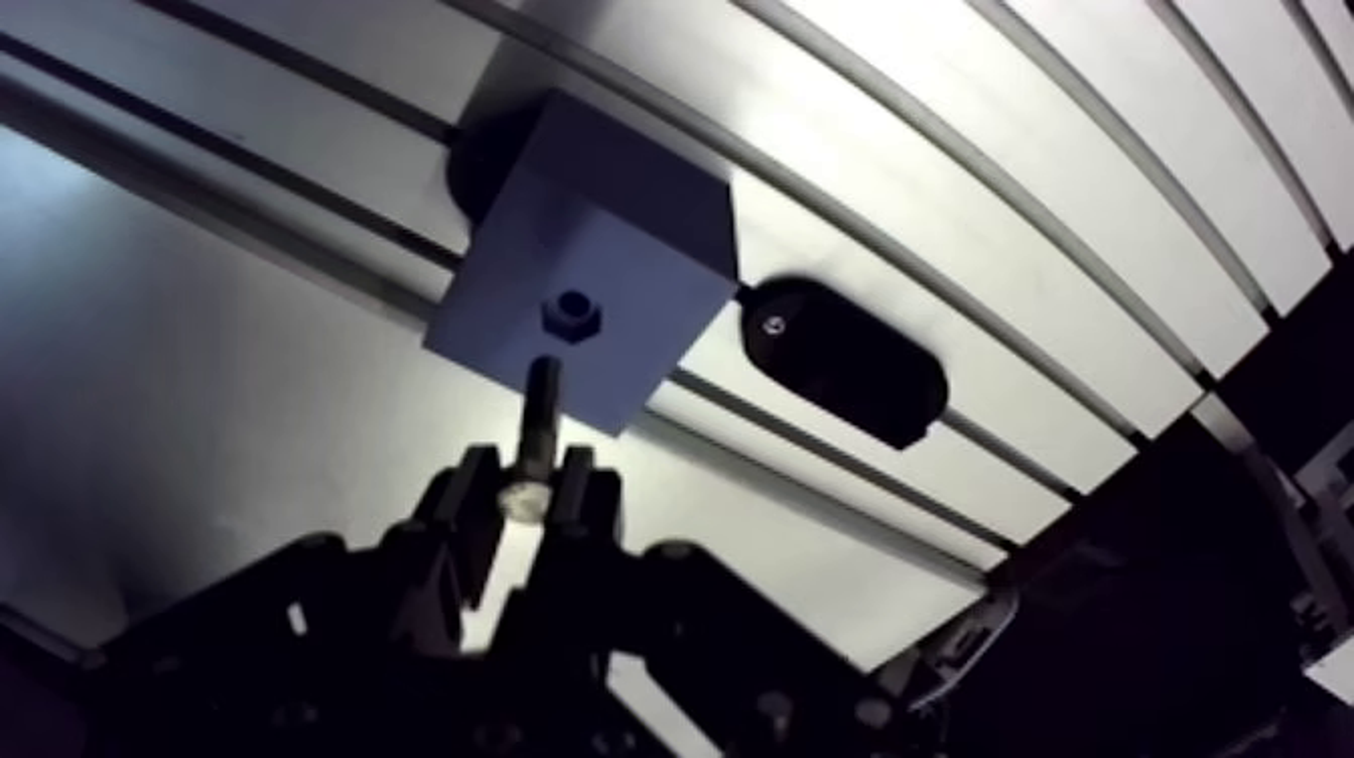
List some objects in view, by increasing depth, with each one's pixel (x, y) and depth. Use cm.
1. blue-gray box: [599, 248], 21.9 cm
2. hex nut: [571, 317], 24.3 cm
3. black oval plastic part: [806, 337], 30.1 cm

